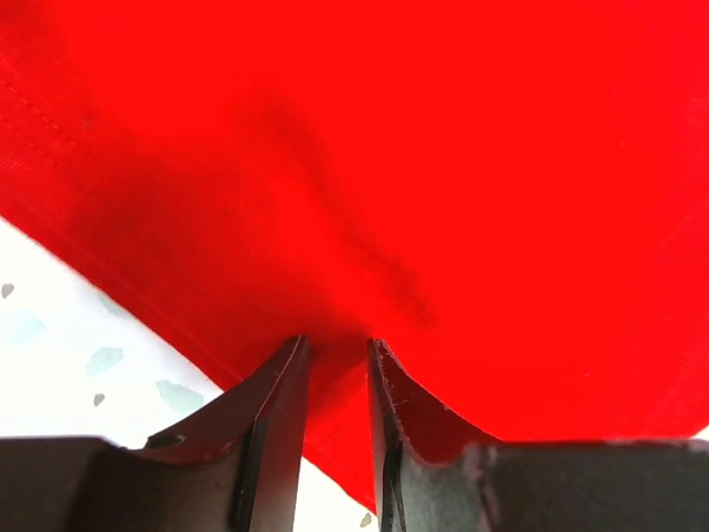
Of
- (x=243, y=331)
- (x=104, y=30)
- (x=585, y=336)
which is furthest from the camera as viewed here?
(x=585, y=336)

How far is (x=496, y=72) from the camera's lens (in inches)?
5.23

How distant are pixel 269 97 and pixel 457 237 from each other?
73 mm

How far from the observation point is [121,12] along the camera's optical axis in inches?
4.18

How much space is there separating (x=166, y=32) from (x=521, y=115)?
101 millimetres

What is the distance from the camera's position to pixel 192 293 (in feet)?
0.452

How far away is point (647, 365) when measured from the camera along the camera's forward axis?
7.36 inches

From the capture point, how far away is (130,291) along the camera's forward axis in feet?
0.430

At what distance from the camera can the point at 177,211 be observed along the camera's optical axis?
13.0 centimetres

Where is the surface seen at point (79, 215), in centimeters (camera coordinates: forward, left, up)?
(12.2, 7.3, 1.3)

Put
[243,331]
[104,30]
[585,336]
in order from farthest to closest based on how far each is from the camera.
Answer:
1. [585,336]
2. [243,331]
3. [104,30]

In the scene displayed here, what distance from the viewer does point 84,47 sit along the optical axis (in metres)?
0.108

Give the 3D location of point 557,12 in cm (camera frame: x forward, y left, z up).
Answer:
(12.8, -5.7, 7.2)

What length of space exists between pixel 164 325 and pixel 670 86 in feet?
0.575

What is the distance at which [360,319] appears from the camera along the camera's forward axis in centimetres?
15.3

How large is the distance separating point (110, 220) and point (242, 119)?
0.149ft

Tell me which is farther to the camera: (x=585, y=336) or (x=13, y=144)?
(x=585, y=336)

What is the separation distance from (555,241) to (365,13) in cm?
9.7

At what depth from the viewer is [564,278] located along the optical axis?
0.165 meters

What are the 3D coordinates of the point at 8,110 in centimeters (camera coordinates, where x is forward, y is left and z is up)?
(11.0, 8.2, 3.7)

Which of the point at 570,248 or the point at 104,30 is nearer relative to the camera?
the point at 104,30

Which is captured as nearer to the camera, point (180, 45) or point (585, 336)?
point (180, 45)

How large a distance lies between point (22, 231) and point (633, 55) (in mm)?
180
